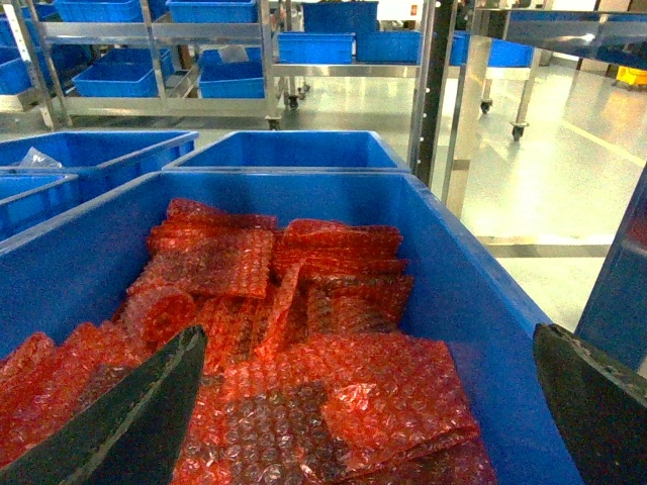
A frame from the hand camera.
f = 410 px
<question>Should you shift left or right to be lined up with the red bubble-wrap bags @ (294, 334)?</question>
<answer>left</answer>
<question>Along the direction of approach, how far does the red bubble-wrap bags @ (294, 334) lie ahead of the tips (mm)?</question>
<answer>182</answer>
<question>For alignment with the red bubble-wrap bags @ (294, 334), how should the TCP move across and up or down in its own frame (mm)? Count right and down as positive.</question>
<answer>-41, 161</answer>
